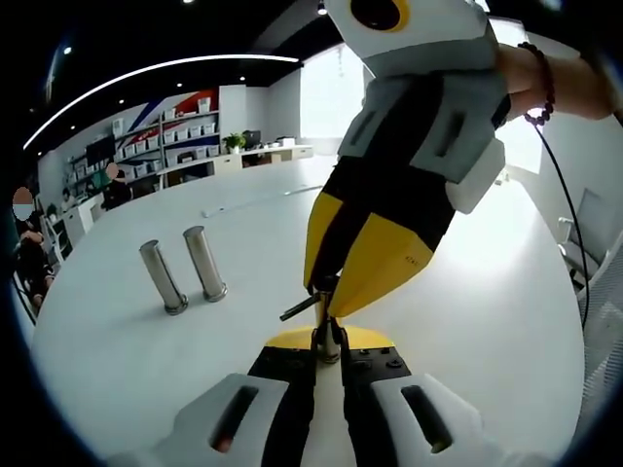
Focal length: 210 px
depth check: the short metal pin at pixel (332, 342) beyond pixel (286, 109)?
1: No 2: Yes
1
Report the depth value at pixel (352, 371).
1: 0.06 meters 2: 0.03 meters 3: 0.02 meters 4: 0.04 meters
1
Pick the farther one: pixel (475, 288) or pixel (241, 79).
1: pixel (475, 288) 2: pixel (241, 79)
2
Can you tell how far pixel (262, 97) is from the camera?
1: 7.27 meters 2: 4.60 meters
2
Please tell me the depth of pixel (165, 151) as seen from the camera.
1: 7.01 meters 2: 3.46 meters
2
If you stretched a string from pixel (352, 371) straight to the short metal pin at pixel (332, 342), how long would it be?
1: 0.04 meters 2: 0.09 meters
1
Pixel (340, 94) is how far from the camera?
1: 3.02 meters 2: 8.76 meters 3: 1.77 meters 4: 5.14 meters
1
